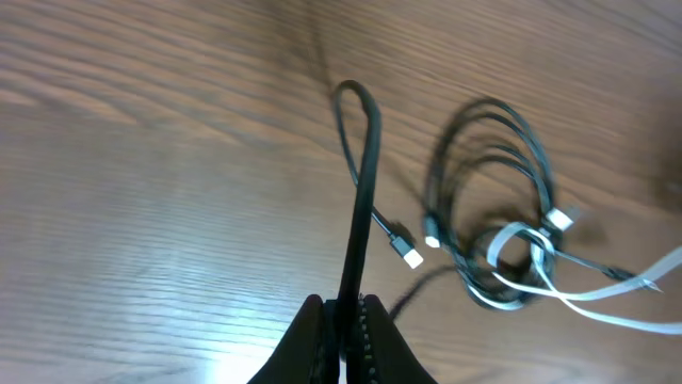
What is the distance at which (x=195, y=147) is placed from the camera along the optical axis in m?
0.263

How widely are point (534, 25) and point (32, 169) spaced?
44.1cm

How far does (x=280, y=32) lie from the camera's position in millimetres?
274

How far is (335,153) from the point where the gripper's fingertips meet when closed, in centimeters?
20.9

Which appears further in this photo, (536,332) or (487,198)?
(536,332)

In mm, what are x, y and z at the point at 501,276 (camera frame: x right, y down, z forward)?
(157, 84, 343)

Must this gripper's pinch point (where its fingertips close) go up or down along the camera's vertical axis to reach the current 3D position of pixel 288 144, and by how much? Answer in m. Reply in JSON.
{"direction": "up", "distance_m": 0.073}

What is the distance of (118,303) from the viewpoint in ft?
0.841

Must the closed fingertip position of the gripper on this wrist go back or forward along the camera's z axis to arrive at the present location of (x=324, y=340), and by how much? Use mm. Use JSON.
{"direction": "back", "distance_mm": 18}

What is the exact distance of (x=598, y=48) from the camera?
0.361m

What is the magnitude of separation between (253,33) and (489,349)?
14.50 inches

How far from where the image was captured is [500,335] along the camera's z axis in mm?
353

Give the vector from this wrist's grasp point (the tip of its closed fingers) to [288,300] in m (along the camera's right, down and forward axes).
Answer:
(-0.046, 0.057, 0.196)

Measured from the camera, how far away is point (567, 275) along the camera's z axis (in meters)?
0.371

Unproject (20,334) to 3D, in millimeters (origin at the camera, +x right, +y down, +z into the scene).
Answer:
(-227, 100, 241)

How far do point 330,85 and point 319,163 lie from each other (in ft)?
0.215

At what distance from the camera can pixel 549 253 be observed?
1.157 feet

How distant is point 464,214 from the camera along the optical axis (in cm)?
33.1

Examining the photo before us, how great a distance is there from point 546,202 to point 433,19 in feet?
0.700

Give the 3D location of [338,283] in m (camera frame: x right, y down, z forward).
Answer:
(-0.005, 0.079, 0.302)

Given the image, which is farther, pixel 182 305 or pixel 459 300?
pixel 459 300

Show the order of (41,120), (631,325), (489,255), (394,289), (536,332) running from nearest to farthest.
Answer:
(41,120) → (394,289) → (489,255) → (536,332) → (631,325)

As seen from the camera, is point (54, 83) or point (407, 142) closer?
point (54, 83)

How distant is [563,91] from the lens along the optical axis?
0.353 meters

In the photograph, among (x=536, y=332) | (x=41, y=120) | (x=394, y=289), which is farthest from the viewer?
(x=536, y=332)

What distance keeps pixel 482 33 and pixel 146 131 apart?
302 mm

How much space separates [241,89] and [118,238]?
0.473 feet
